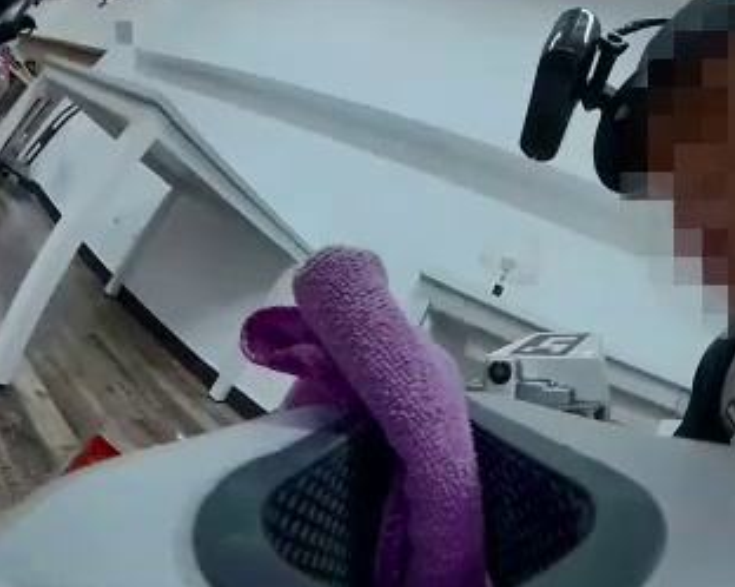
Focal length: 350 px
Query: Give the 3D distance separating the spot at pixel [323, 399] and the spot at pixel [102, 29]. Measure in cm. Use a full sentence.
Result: The Euclidean distance from the spot at pixel [323, 399] to the spot at pixel [102, 29] measures 447.1 cm.
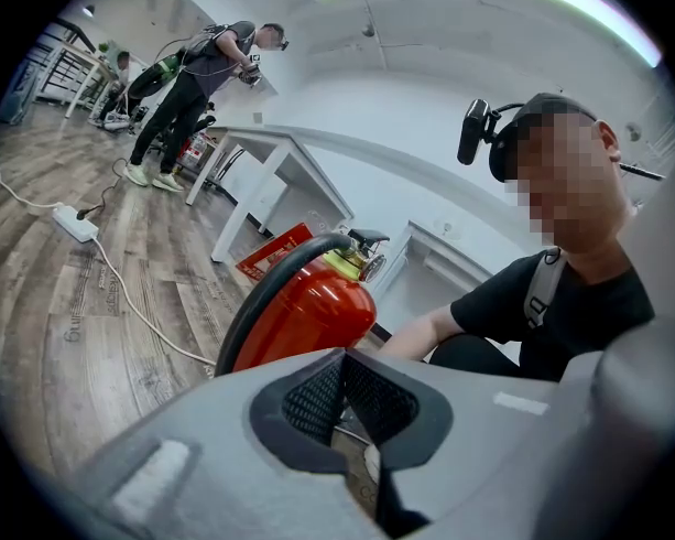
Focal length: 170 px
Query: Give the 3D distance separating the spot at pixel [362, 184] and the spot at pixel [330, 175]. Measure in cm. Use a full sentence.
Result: The Euclidean distance from the spot at pixel [362, 184] to the spot at pixel [330, 175] measures 40.4 cm.
